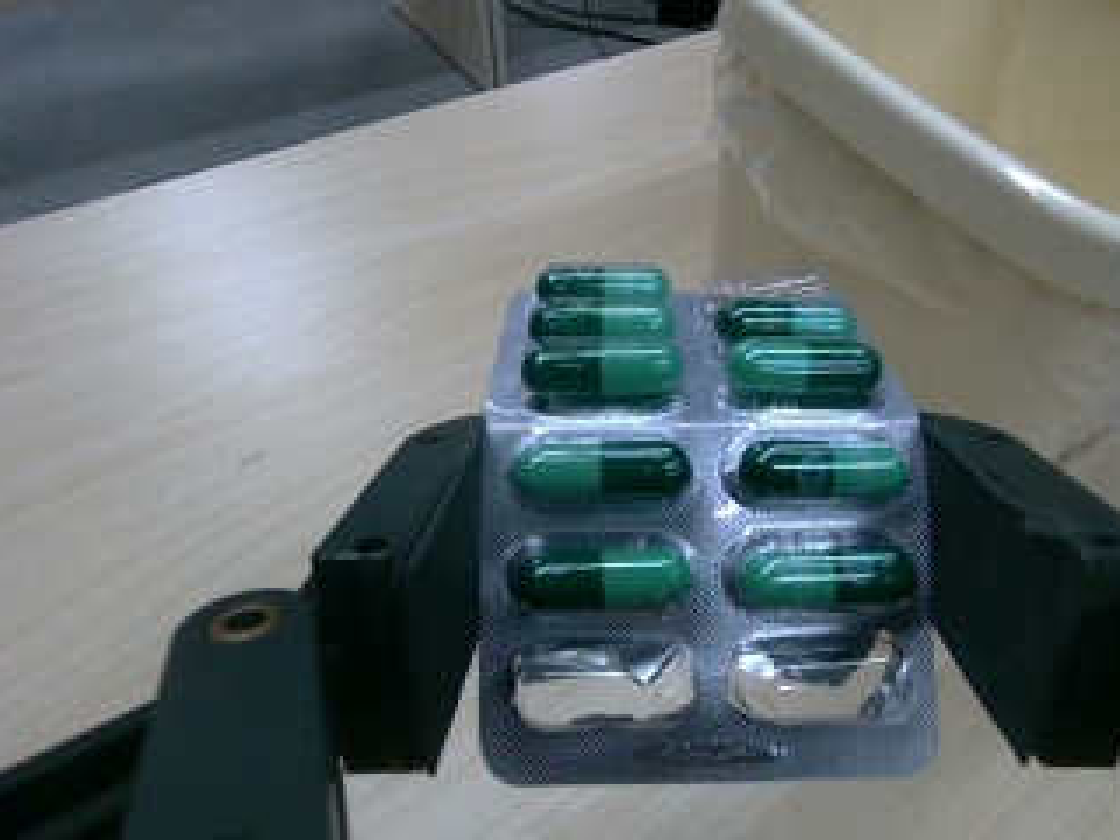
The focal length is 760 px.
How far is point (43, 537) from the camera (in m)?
0.259
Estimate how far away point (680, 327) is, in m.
0.123
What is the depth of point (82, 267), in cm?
34.9
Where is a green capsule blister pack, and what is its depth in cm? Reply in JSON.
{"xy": [705, 645], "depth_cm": 8.9}
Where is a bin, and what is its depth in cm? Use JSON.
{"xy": [1020, 246], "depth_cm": 16.5}
